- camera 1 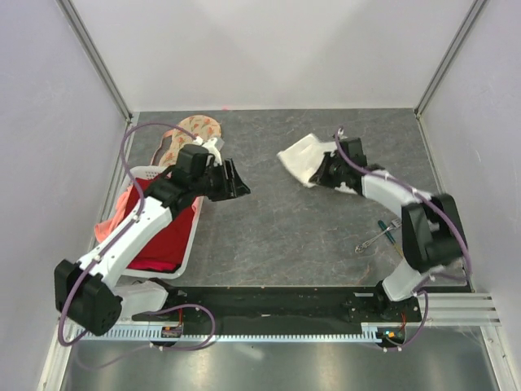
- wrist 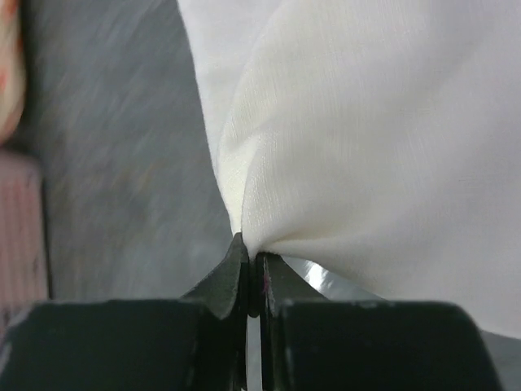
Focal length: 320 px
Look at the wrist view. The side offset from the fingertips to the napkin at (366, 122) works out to 6.1 cm to the right.
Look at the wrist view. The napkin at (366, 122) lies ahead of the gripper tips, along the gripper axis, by 6.1 cm.
